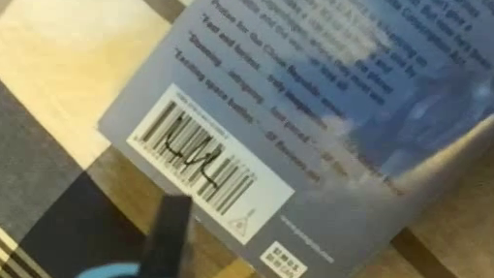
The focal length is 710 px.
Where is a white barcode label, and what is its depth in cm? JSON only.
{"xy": [179, 138], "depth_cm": 25.3}
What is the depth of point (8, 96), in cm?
30.8
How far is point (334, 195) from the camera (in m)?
0.25
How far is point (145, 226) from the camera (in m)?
0.30
